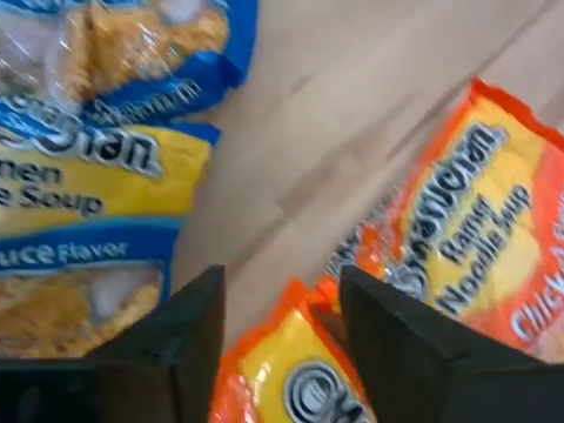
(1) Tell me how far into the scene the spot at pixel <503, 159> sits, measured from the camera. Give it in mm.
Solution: It's roughly 160 millimeters from the lens.
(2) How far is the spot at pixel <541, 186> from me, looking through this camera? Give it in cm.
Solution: Around 15.7 centimeters.
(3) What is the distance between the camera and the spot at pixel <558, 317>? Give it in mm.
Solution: The depth is 138 millimeters.
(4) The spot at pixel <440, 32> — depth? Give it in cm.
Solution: I'd estimate 19.6 centimeters.
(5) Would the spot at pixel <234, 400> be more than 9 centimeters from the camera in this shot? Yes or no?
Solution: Yes
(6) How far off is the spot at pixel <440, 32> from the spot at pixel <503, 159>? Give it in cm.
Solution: roughly 7.7 centimeters
